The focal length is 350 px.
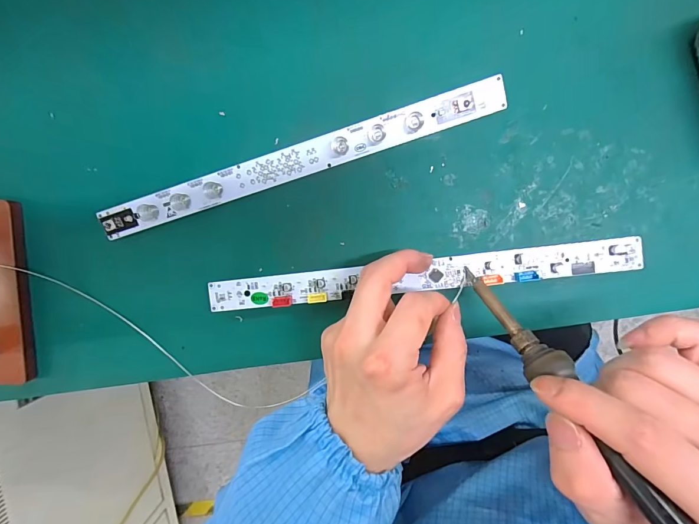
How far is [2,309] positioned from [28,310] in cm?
1.6

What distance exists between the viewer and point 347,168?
241 mm

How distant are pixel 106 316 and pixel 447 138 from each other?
282 mm

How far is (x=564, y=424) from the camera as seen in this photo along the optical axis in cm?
16.0

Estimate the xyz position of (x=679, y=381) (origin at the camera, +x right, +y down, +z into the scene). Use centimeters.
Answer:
(14.7, 5.3, 15.6)

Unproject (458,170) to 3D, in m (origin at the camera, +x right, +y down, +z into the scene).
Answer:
(0.075, -0.063, 0.241)

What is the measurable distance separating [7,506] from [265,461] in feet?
2.347

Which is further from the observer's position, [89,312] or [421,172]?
[89,312]

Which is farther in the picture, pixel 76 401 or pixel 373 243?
pixel 76 401

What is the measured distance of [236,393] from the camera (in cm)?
104.7

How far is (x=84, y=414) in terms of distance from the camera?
0.748 metres

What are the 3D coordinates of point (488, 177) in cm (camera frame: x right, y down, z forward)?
(9.5, -5.8, 24.0)

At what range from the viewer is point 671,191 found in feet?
0.760

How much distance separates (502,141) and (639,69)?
0.312 ft

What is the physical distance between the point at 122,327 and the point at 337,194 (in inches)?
7.54

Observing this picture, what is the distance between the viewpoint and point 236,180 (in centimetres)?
24.5

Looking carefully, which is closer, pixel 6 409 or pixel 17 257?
pixel 17 257

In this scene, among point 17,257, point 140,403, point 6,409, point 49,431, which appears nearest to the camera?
point 17,257

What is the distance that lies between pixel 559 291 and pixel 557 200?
63 mm

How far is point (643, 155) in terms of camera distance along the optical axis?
0.231 metres

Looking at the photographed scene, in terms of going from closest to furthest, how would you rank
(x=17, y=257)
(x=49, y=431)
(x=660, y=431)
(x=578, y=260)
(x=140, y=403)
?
(x=660, y=431) → (x=578, y=260) → (x=17, y=257) → (x=49, y=431) → (x=140, y=403)

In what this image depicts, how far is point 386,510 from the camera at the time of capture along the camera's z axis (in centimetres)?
20.6

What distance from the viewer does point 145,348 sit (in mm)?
263
